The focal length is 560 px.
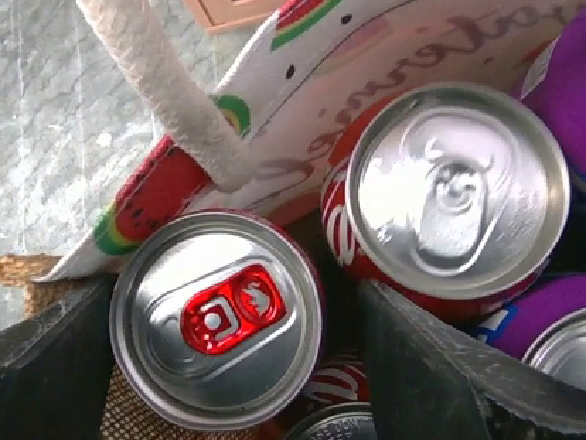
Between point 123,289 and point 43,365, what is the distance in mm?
37

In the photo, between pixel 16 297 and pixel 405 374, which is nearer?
pixel 405 374

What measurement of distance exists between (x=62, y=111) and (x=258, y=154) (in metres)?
0.17

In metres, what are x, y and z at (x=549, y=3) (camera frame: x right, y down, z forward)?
(0.068, -0.058, 0.154)

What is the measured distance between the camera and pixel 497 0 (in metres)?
0.15

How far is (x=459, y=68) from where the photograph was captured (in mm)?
181

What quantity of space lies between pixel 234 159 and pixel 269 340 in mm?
44

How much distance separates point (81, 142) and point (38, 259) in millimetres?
175

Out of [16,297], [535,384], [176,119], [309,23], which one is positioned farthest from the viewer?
[16,297]

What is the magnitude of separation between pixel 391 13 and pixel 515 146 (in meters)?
0.05

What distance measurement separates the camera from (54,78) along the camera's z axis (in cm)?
28.2

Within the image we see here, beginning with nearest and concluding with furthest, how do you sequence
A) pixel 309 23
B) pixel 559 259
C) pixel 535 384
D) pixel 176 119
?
1. pixel 535 384
2. pixel 176 119
3. pixel 309 23
4. pixel 559 259

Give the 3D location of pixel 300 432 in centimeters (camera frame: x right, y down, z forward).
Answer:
(0.2, 5.6, 14.5)

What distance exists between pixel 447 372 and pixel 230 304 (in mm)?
54

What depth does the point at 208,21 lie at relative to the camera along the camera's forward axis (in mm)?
260

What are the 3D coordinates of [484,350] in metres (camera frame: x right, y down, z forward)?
(0.034, 0.023, 0.101)

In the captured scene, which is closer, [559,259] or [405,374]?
[405,374]

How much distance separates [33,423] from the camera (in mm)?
92

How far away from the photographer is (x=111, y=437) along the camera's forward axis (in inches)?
5.31

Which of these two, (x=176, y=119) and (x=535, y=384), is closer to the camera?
(x=535, y=384)

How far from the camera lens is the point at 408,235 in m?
0.14

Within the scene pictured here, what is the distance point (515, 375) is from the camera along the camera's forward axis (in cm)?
8.9

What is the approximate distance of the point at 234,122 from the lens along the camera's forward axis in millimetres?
135
